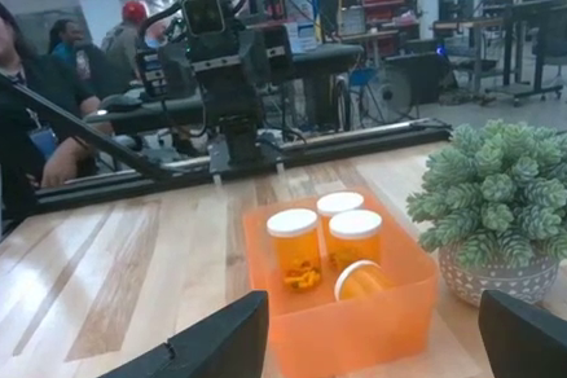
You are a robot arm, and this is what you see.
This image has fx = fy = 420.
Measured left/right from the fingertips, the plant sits eleven centimetres right.
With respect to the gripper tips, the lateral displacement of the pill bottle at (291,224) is five centimetres left.
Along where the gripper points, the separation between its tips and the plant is eighteen centimetres.
